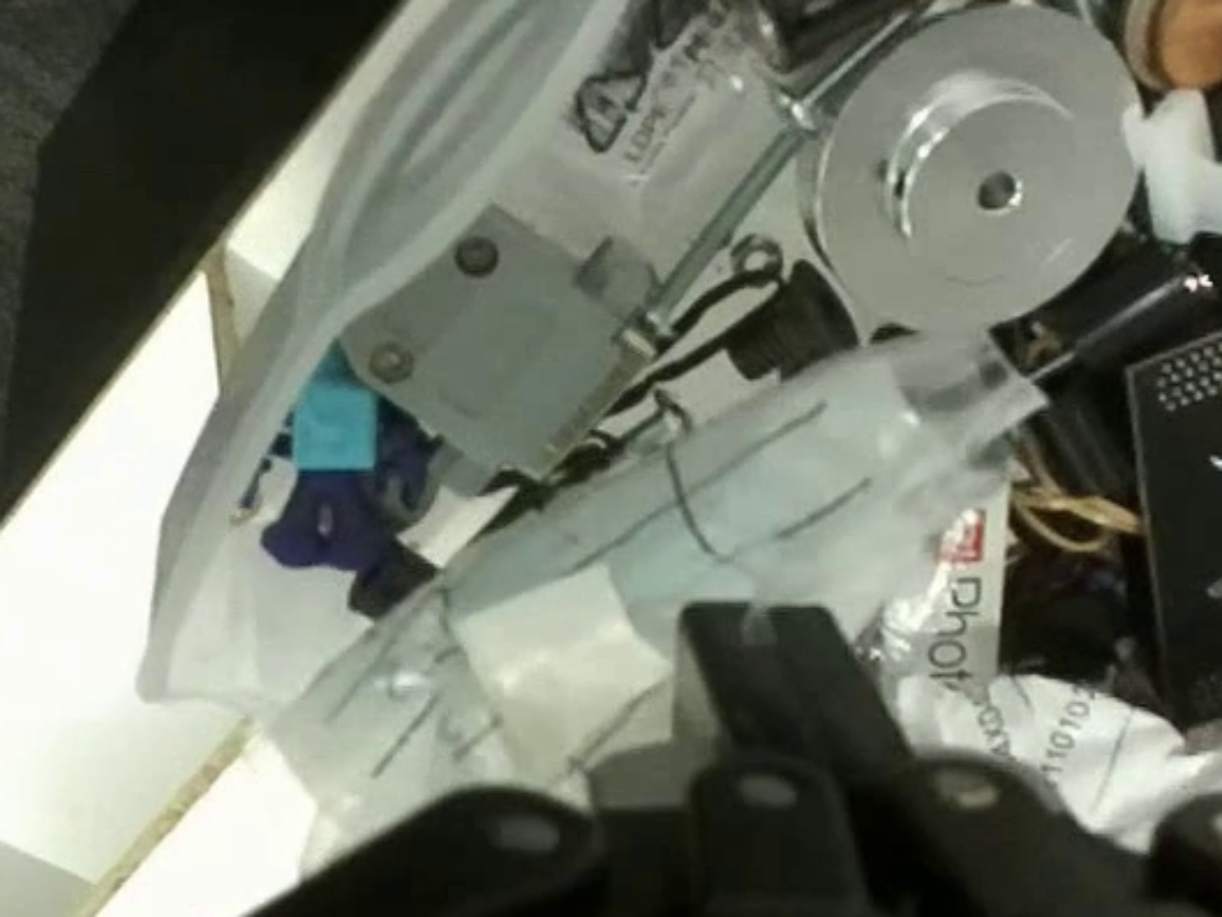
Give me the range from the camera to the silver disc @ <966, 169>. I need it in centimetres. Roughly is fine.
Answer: 22 cm.
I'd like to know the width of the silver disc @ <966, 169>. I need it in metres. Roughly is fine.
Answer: About 0.04 m.
